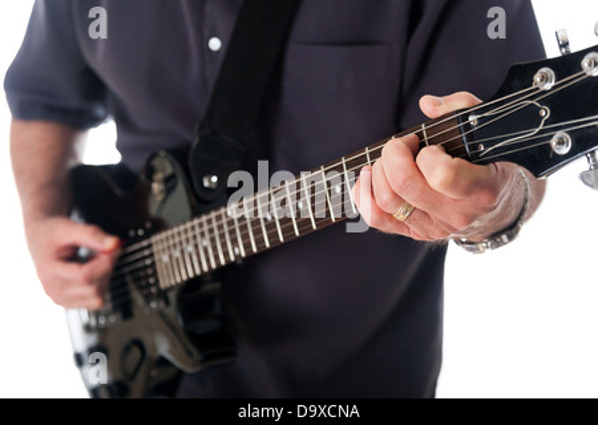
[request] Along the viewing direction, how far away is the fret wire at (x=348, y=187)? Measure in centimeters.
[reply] Roughly 84.4 cm from the viewpoint.
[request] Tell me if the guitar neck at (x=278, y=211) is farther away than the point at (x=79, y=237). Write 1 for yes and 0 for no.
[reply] 0
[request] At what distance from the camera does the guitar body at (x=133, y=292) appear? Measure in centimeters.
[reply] Maybe 109.3 cm.
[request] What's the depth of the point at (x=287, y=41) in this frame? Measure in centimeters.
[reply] 99.8 cm, roughly.
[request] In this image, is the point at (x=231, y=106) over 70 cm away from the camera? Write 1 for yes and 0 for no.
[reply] 1
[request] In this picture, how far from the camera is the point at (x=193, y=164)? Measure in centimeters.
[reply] I'd estimate 99.7 cm.
